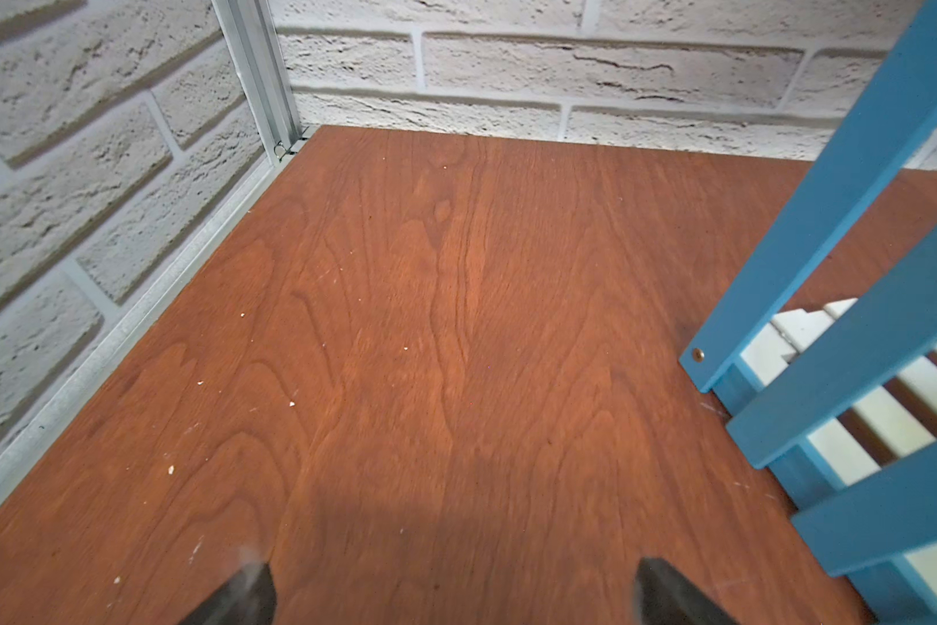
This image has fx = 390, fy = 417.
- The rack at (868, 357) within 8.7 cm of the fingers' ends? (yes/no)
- no
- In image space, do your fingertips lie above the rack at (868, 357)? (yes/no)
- no
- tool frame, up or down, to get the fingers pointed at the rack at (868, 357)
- up
